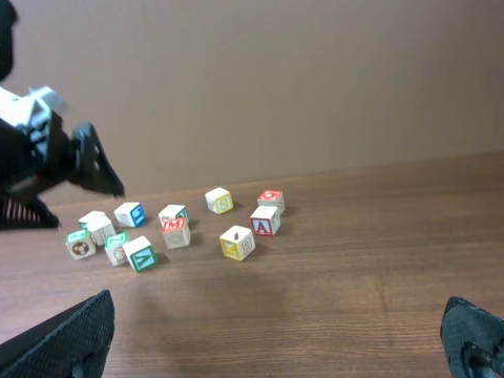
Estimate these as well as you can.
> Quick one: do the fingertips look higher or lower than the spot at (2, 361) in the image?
In the image, the fingertips appear higher than the spot at (2, 361).
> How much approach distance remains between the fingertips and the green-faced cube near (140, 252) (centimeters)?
Approx. 28.4 centimeters.
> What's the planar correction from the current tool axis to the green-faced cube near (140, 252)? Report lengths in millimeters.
Move the gripper 177 millimeters left and 181 millimeters down.
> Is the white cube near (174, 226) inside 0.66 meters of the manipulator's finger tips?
yes
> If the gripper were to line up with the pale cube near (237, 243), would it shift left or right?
Left.
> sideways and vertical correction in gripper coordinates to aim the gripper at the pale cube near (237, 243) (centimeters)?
To line the gripper up with the pale cube near (237, 243) in its own frame, it should move 5.1 centimeters left and 16.1 centimeters down.
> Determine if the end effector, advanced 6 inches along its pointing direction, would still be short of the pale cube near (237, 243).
yes
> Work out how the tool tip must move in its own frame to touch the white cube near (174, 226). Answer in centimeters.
In the end effector's own frame, reaching the white cube near (174, 226) takes a move of 14.4 centimeters left, 17.1 centimeters down and 33.1 centimeters forward.
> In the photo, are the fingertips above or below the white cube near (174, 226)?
In the photo, the fingertips are below the white cube near (174, 226).
